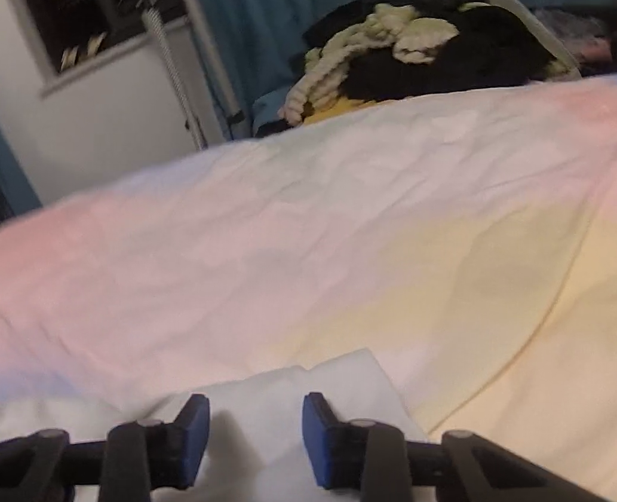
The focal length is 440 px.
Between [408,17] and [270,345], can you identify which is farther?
[408,17]

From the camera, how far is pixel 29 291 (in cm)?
37.2

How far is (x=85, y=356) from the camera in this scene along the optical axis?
0.907ft

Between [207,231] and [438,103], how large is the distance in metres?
0.305

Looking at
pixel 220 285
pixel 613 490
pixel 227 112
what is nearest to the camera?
pixel 613 490

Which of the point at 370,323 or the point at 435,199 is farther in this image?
the point at 435,199

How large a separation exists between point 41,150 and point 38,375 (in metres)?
1.639

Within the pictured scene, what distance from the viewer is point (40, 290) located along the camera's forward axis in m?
0.369

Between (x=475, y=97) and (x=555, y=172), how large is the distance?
0.194m

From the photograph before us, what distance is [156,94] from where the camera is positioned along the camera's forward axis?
1.459 meters

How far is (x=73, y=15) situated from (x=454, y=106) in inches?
63.98

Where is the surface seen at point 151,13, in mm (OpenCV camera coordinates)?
(-390, -641, 1007)

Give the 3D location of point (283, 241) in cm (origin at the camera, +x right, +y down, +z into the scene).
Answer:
(-1.9, -0.8, 34.4)

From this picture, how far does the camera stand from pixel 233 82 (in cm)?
118.8

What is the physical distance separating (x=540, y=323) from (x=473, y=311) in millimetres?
39

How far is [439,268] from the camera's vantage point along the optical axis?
0.892 ft

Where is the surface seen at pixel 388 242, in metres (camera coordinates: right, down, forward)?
(0.056, -0.006, 0.311)

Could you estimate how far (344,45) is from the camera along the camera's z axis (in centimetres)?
115.3

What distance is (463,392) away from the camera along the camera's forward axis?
18.4cm

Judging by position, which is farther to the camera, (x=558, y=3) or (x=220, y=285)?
(x=558, y=3)

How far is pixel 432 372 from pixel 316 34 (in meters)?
1.330

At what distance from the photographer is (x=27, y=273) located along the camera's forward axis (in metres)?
0.403

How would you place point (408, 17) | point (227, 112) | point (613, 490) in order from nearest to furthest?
point (613, 490) → point (408, 17) → point (227, 112)
